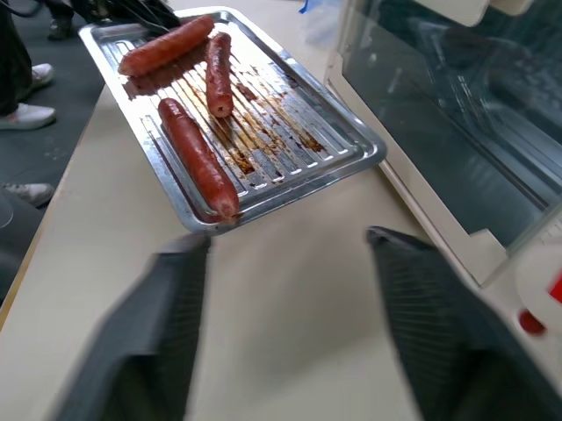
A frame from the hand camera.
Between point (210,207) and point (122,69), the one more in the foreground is point (210,207).
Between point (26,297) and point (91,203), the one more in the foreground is point (26,297).
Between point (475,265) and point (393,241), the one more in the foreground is point (393,241).
